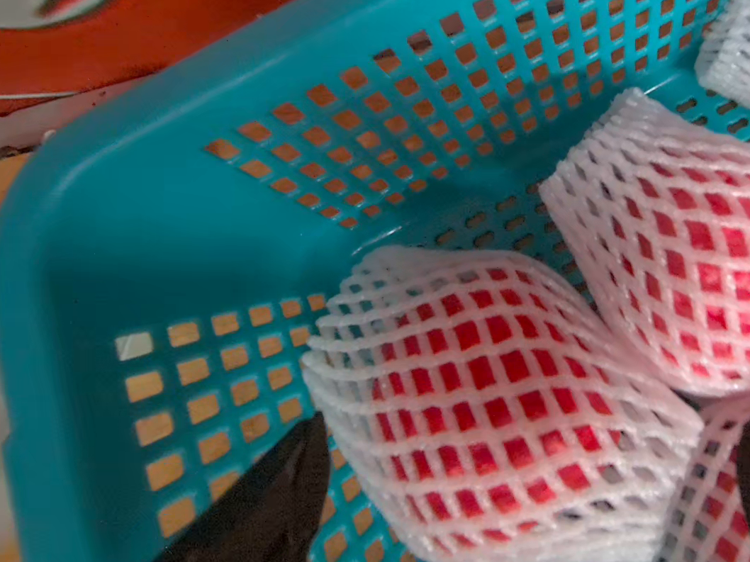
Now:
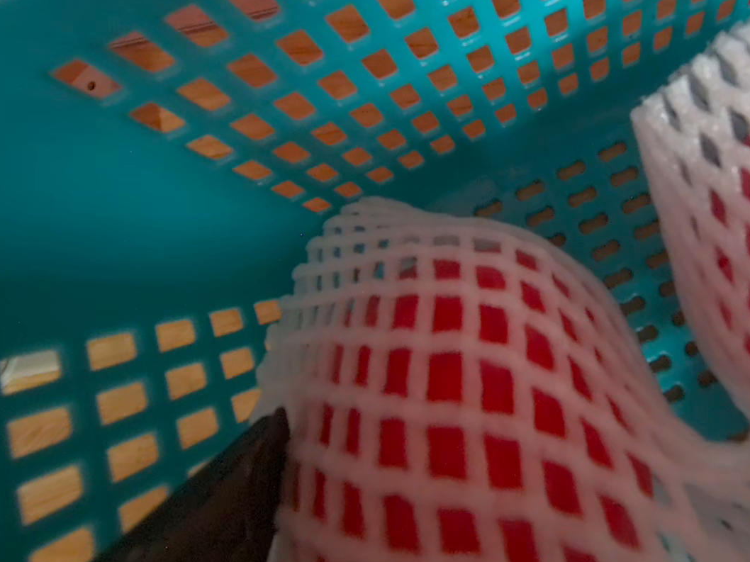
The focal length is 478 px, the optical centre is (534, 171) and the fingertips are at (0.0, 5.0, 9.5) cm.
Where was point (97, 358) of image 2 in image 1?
[218, 328]
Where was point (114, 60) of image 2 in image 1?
[239, 137]
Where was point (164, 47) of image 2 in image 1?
[268, 126]
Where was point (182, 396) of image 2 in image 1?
[269, 355]
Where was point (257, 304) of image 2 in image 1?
[310, 296]
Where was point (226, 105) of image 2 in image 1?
[297, 158]
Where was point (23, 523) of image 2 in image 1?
[192, 423]
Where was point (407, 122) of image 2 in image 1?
[415, 160]
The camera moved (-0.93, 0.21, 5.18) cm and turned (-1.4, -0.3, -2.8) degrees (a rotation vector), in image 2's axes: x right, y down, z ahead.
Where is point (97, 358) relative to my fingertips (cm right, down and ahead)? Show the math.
In image 1: (218, 328)
Lens distortion: small
With the camera's turn undone = (218, 328) rotated by (1.4, 0.3, 2.8) degrees = (217, 299)
Shift in x = 217 - 97 = 120 px
Pixels from centre = 217 - 534 = -317 px
Depth = (focal length * move right - pixels from centre * move ahead) / shift = (478 * (-0.93) - (-317) * 5.18) / 120 = (-444.54 - (-1642.06)) / 120 = 1197.52 / 120 = 10.0 cm
Right of the camera: about -9.2 cm
Down from the camera: about 3.7 cm
Offset = (right, down, depth) - fingertips = (-9.2, 3.7, 10.0) - (0.0, 5.0, 9.5) = (-9.2, -1.3, 0.5) cm
If I closed now, would that point be between the fingertips? no
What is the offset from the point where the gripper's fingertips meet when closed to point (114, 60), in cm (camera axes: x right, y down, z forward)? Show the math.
In image 1: (239, 137)
Lens distortion: small
With the camera's turn undone = (239, 137) rotated by (1.4, 0.3, 2.8) degrees = (244, 111)
Shift in x = 244 - 114 = 130 px
Pixels from centre = 244 - 534 = -290 px
Depth = (focal length * move right - pixels from centre * move ahead) / shift = (478 * (-0.93) - (-290) * 5.18) / 130 = (-444.54 - (-1502.2)) / 130 = 1057.66 / 130 = 8.1 cm
Right of the camera = (x - centre x) * depth / focal length = (114 - 534) * 8.1 / 478 = -7.1 cm
Down from the camera = (y - centre y) * depth / focal length = (60 - 171) * 8.1 / 478 = -1.9 cm
Offset = (right, down, depth) - fingertips = (-7.1, -1.9, 8.1) - (0.0, 5.0, 9.5) = (-7.1, -6.9, -1.4) cm
If I closed now, would that point be between the fingertips? no
